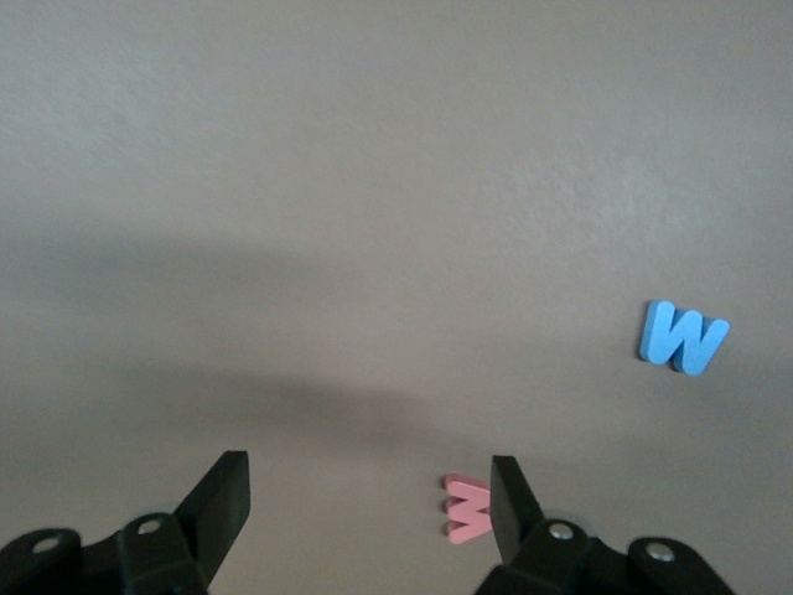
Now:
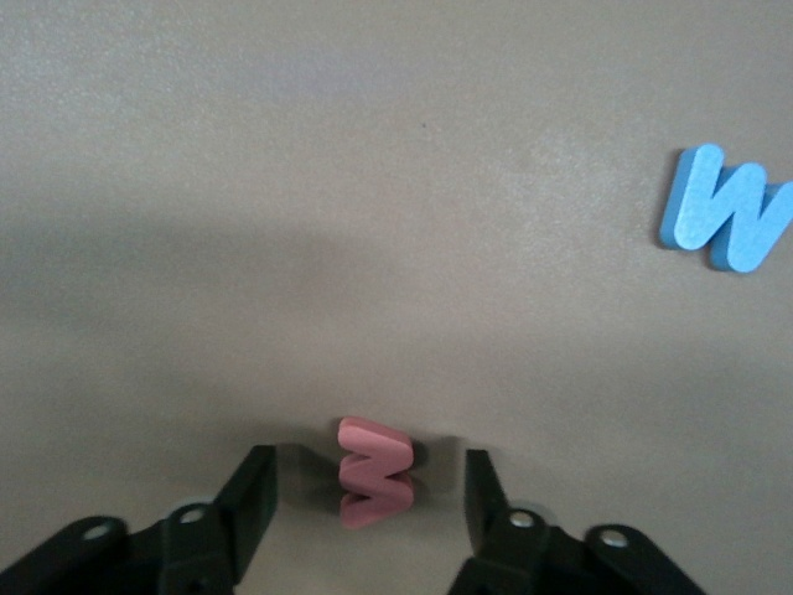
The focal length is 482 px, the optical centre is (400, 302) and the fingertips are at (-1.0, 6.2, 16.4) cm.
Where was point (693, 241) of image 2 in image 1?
[659, 359]
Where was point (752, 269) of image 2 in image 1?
[698, 373]
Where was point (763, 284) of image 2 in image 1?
[706, 382]
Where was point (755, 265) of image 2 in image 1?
[700, 371]
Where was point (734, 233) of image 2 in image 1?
[685, 352]
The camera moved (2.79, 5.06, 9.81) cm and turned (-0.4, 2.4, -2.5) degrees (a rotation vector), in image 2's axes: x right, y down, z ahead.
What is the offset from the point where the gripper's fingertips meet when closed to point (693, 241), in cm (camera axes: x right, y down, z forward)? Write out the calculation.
Same point in image 1: (659, 359)
Lens distortion: small
Corrected for the turn = (659, 359) rotated by (0.4, -2.4, 2.5) degrees = (631, 365)
Parallax in y = 365 - 241 = 124 px
Pixels from centre = 365 - 302 = 63 px
Depth = (focal length * move down - pixels from centre * move ahead) / parallax = (482 * 5.06 - 63 * 9.81) / 124 = (2438.92 - 618.03) / 124 = 1820.89 / 124 = 14.7 cm
Right of the camera = (x - centre x) * depth / focal length = (693 - 400) * 14.7 / 482 = 8.9 cm
Down from the camera = (y - centre y) * depth / focal length = (241 - 302) * 14.7 / 482 = -1.9 cm
Offset = (right, down, depth) - fingertips = (8.9, -1.9, 14.7) - (-1.0, 6.2, 16.4) = (9.9, -8.1, -1.7) cm
Between the fingers? no
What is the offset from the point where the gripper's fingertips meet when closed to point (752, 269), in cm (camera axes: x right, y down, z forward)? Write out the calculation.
Same point in image 1: (698, 373)
Lens distortion: small
Corrected for the turn = (698, 373) rotated by (0.4, -2.4, 2.5) degrees = (667, 380)
Parallax in y = 380 - 269 = 111 px
Pixels from centre = 380 - 302 = 78 px
Depth = (focal length * move down - pixels from centre * move ahead) / parallax = (482 * 5.06 - 78 * 9.81) / 111 = (2438.92 - 765.18) / 111 = 1673.74 / 111 = 15.1 cm
Right of the camera: about 11.2 cm
Down from the camera: about -1.1 cm
Offset = (right, down, depth) - fingertips = (11.2, -1.1, 15.1) - (-1.0, 6.2, 16.4) = (12.2, -7.3, -1.3) cm
Between the fingers? no
